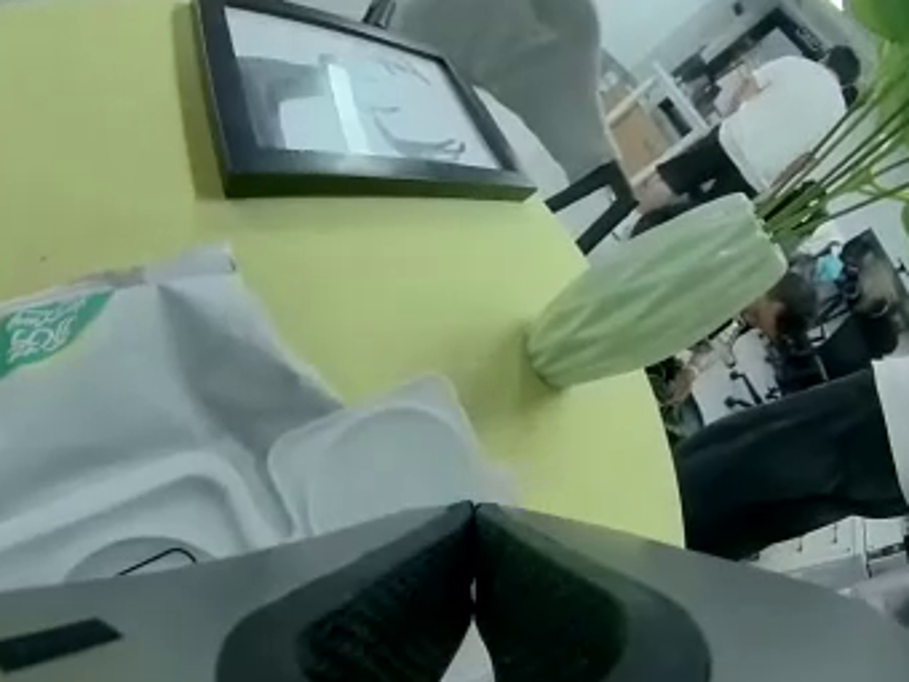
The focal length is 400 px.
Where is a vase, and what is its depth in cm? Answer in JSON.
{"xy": [653, 292], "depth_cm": 15.7}
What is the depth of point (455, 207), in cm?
23.7
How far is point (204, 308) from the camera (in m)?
0.09
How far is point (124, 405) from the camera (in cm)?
7.0
